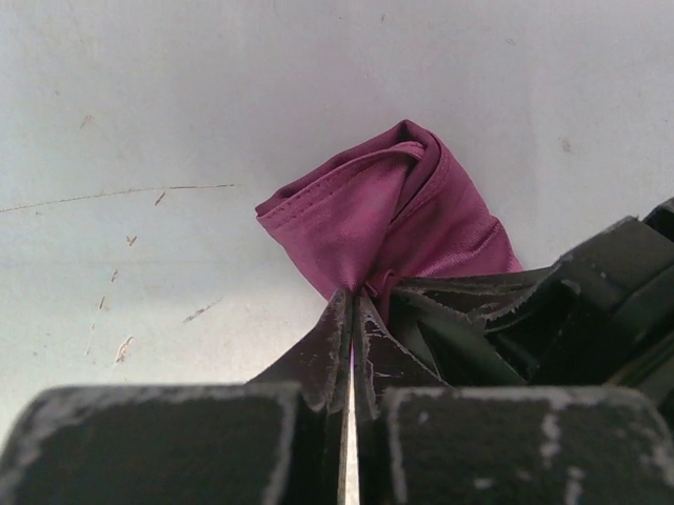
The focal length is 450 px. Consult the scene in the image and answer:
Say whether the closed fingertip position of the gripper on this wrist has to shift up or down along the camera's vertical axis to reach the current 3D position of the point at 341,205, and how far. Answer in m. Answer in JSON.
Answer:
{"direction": "up", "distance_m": 0.034}

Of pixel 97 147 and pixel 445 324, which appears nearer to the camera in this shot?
pixel 445 324

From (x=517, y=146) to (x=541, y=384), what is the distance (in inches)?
5.65

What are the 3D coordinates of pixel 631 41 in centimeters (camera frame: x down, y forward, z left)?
(-10.0, 20.6, -13.9)

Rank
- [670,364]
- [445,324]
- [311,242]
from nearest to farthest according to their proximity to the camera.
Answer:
[670,364] → [445,324] → [311,242]

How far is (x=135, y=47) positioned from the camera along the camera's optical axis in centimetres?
17.3

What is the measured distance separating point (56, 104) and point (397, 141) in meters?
0.127

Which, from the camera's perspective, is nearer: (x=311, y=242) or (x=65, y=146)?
(x=311, y=242)

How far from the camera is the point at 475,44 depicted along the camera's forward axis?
0.636ft

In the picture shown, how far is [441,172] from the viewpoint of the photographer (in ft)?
0.528

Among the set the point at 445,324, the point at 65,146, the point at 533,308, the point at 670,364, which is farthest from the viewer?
the point at 65,146

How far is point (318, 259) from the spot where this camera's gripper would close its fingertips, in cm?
2.0

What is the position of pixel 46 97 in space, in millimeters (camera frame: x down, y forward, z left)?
(-57, 170, 106)

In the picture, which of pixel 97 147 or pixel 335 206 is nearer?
pixel 335 206

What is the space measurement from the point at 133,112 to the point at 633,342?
0.580ft

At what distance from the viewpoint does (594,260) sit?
71 millimetres

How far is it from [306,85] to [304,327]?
100mm

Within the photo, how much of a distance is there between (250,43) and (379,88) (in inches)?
2.15

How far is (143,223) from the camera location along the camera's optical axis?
0.179 meters

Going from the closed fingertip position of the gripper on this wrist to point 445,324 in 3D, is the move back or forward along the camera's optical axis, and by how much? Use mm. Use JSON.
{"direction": "back", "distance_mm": 25}

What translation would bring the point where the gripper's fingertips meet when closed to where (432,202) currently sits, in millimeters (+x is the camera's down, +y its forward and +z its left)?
(-37, 17, -29)

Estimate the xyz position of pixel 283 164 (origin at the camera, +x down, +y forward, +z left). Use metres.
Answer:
(-0.036, 0.185, 0.021)

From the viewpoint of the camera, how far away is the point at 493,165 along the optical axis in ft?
0.656

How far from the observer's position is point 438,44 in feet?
0.627

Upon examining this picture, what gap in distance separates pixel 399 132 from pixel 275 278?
0.252 ft

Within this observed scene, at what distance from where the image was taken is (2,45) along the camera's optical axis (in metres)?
0.166

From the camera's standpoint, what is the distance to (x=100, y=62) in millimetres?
171
